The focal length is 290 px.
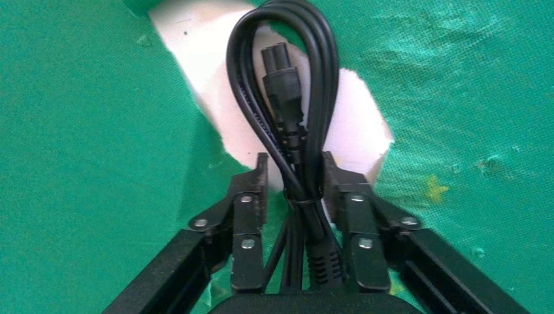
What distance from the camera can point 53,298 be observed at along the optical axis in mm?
275

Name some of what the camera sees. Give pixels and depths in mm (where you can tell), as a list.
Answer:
- white tabletop (196, 39): 169 mm
- power cord (287, 105)

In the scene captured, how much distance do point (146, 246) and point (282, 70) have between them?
17.9cm

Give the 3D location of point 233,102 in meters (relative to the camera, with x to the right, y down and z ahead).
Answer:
(-0.027, -0.036, 0.176)

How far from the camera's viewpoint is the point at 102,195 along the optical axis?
222mm

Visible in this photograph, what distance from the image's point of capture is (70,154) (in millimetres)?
216

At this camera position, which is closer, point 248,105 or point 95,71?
point 248,105

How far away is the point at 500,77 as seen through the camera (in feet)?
0.467

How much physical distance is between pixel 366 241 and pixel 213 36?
140 millimetres

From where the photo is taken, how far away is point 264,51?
14.9 cm

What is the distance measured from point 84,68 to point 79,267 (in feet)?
0.580

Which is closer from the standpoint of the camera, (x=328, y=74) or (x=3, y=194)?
(x=328, y=74)

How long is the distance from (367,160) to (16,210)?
29.8 centimetres

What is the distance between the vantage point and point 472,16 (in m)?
0.136

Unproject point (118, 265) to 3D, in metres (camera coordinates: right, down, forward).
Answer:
(-0.137, 0.090, 0.242)

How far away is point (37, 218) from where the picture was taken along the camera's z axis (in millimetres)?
246

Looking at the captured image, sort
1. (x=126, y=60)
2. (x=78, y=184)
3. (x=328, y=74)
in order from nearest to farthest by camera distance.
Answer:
(x=328, y=74), (x=126, y=60), (x=78, y=184)

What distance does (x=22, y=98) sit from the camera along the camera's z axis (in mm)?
210
